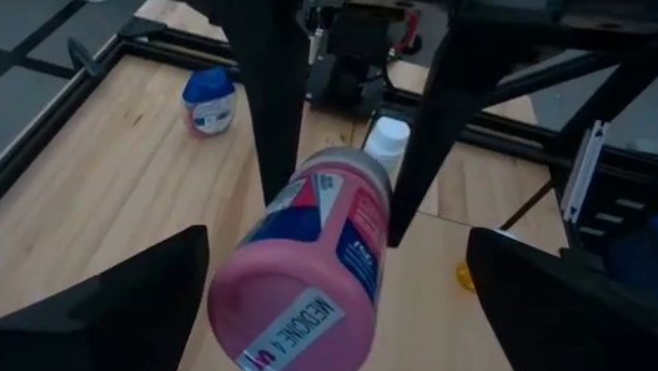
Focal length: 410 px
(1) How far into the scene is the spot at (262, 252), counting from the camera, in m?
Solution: 0.084 meters
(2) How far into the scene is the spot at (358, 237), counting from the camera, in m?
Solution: 0.097 meters
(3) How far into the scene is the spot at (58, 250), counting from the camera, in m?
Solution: 0.428 meters
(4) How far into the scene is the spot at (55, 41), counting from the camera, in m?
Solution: 1.923 meters
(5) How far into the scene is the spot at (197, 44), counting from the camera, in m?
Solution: 0.677 meters
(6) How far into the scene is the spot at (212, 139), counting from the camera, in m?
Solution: 0.573 meters
